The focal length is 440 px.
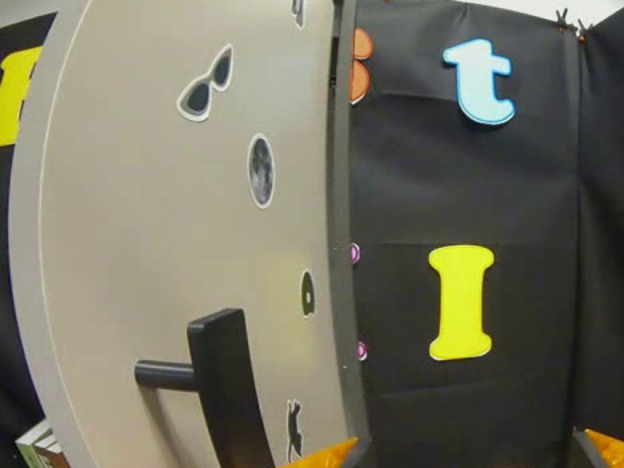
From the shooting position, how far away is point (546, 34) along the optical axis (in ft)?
3.446

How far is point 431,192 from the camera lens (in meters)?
1.004

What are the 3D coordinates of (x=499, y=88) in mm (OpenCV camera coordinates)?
(481, -461, 1025)

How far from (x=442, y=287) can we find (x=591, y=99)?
767mm

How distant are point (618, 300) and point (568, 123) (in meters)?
0.601

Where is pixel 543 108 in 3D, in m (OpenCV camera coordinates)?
(0.624, -0.417, 1.032)

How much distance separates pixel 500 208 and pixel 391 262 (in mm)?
330

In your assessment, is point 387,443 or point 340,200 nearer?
point 340,200

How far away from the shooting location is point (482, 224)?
1011 millimetres

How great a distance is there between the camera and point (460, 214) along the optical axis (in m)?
1.009

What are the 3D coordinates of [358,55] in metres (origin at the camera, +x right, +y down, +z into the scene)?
(0.084, -0.504, 0.991)

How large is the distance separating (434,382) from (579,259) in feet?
1.863

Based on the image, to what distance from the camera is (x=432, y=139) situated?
3.307 ft

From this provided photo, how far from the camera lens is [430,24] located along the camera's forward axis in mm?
1023

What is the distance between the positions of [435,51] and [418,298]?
73.5cm

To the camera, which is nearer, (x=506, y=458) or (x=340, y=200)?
(x=340, y=200)

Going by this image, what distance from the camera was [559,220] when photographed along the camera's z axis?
1.023 metres

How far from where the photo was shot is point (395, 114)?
1.003 meters

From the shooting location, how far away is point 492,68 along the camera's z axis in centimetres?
101.7

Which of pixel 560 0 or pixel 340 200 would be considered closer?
pixel 340 200

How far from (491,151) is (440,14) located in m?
0.485
